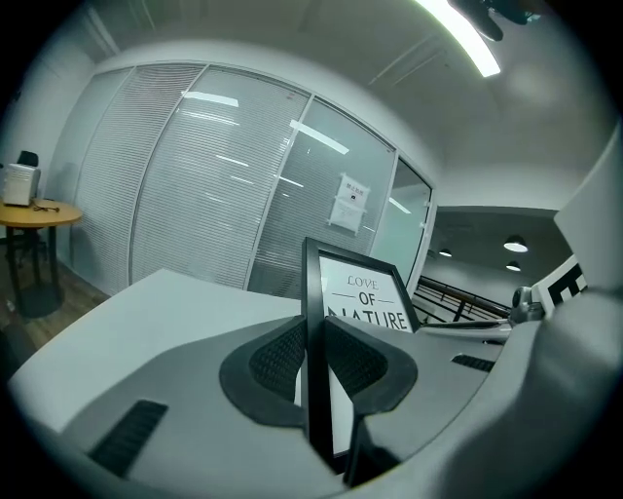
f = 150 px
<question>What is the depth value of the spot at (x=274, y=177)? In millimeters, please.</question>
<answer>~1096mm</answer>
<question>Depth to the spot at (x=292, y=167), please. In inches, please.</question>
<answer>~44.5in</answer>
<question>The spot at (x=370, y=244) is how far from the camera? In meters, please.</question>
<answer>~1.539m</answer>
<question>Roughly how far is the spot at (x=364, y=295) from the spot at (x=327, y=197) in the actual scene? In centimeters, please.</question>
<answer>~124.2cm</answer>
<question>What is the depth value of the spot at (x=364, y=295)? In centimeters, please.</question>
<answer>~14.4cm</answer>
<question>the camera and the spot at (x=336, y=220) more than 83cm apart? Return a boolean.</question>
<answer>true</answer>
